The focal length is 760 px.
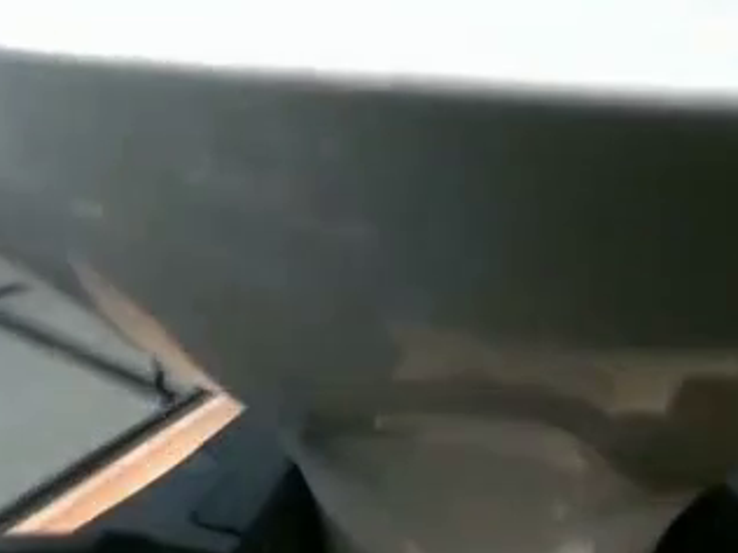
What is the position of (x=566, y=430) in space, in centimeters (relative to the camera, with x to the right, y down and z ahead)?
(1.5, 1.1, 5.5)

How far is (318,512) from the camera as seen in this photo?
0.08 meters

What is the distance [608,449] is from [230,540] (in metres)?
0.03

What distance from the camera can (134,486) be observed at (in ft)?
1.51

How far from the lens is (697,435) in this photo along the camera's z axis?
54 mm

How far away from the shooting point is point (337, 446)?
0.208 feet

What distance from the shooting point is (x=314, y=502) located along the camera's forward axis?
7.4 cm

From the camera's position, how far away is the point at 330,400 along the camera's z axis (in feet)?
0.19

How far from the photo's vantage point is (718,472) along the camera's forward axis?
0.06 meters

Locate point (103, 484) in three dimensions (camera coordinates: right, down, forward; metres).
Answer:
(-0.158, 0.124, 0.460)

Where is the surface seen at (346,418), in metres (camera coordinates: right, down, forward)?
(-0.002, 0.011, 0.059)

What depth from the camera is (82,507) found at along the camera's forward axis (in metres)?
0.44

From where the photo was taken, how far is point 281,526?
0.216 ft
